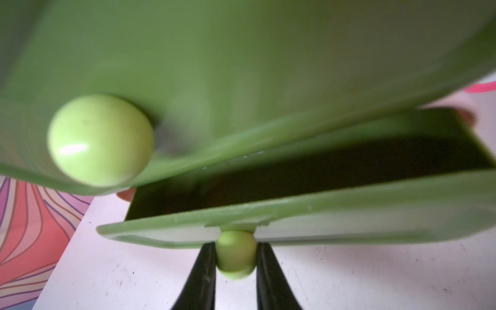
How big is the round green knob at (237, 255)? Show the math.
True span ≈ 2.0 cm
Edge pixels: (216, 255), (256, 255)
Span in the image = 256 - 216 = 40 px
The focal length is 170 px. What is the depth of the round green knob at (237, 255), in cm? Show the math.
Depth = focal length · true span / span in the image = 170 · 2.0 / 40 = 8.5 cm
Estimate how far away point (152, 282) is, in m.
0.261
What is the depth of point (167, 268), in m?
0.259
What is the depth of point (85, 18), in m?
0.039
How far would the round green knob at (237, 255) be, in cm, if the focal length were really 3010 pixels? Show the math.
Depth = focal length · true span / span in the image = 3010 · 2.0 / 40 = 150.5 cm
